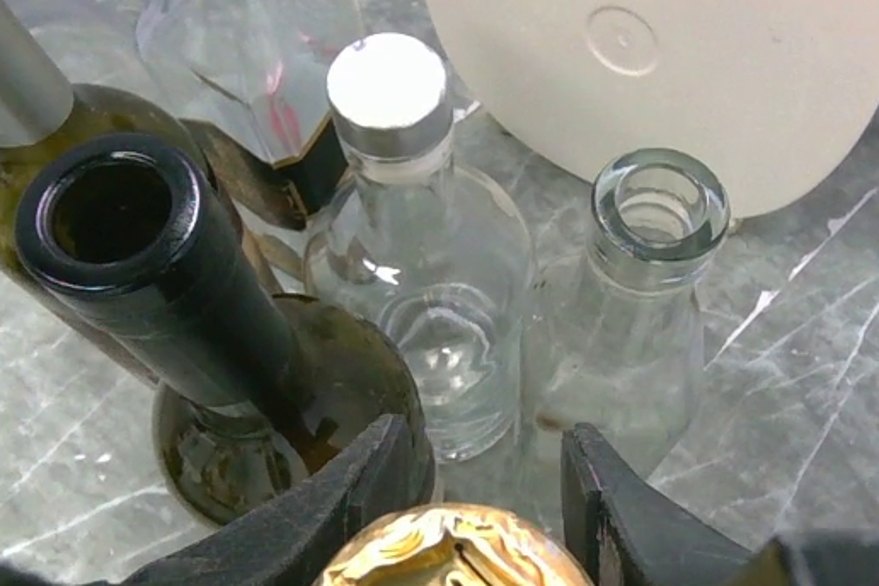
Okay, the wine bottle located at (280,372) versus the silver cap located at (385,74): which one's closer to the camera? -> Looks like the wine bottle.
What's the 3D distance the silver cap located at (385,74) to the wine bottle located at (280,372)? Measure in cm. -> 8.7 centimeters or so.
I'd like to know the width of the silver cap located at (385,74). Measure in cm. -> Close to 3.1 centimeters.
